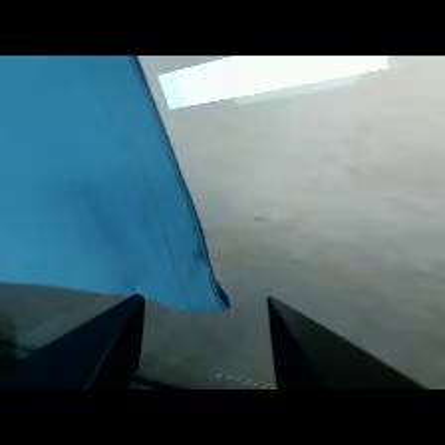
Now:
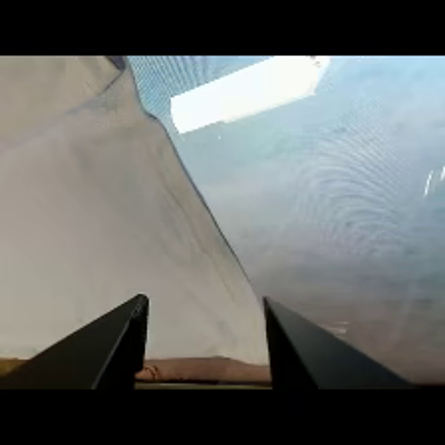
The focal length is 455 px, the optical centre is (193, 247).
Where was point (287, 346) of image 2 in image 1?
on the gripper
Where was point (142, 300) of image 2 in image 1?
on the gripper
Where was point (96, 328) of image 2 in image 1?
on the gripper
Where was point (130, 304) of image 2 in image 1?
on the gripper
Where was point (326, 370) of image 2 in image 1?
on the gripper
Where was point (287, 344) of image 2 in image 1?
on the gripper
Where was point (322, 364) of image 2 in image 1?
on the gripper
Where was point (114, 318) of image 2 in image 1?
on the gripper
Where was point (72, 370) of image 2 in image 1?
on the gripper
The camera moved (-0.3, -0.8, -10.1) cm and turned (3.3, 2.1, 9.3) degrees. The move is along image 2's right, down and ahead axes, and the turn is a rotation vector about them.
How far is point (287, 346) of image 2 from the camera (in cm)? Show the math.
Same point in image 1: it moves with the camera, so can't triangulate
Depth by eye ≈ 13.2 cm
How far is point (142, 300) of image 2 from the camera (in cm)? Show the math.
Same point in image 1: it moves with the camera, so can't triangulate
Depth by eye ≈ 15.8 cm
